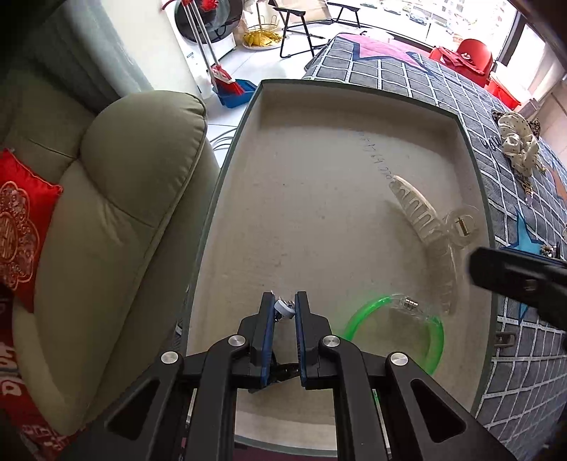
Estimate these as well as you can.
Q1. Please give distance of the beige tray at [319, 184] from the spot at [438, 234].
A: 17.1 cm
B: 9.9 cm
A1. B

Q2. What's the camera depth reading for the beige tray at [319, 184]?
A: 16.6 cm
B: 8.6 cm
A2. A

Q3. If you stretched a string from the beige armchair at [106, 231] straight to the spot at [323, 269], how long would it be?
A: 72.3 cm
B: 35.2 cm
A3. B

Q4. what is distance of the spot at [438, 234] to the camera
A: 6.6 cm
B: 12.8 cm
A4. B

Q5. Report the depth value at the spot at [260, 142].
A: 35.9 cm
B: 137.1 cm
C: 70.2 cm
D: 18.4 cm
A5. D

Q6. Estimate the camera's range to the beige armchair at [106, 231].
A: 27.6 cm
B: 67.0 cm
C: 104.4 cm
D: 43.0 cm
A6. A

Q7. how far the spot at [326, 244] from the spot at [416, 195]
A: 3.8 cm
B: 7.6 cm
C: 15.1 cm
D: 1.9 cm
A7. B

